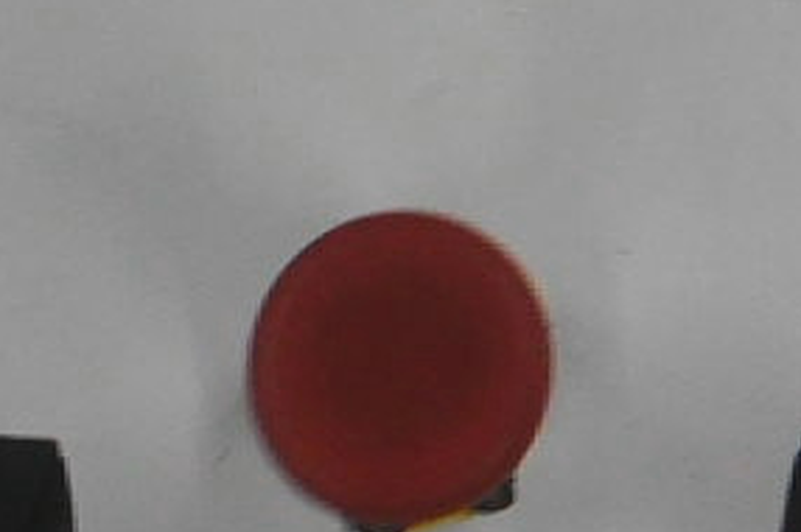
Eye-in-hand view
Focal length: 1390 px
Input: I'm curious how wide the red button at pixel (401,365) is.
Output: The red button at pixel (401,365): about 0.038m.
